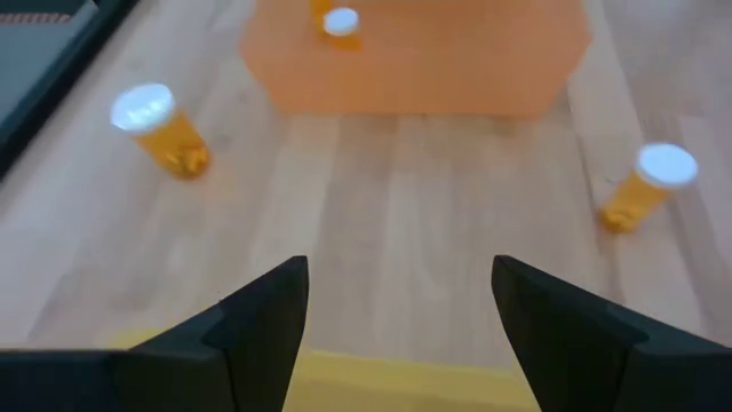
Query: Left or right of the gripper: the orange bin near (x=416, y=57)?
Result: Right.
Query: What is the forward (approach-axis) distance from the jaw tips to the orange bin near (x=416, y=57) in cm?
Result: ~18.2 centimeters.
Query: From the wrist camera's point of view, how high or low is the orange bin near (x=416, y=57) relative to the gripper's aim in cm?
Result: Up 6.7 centimeters.
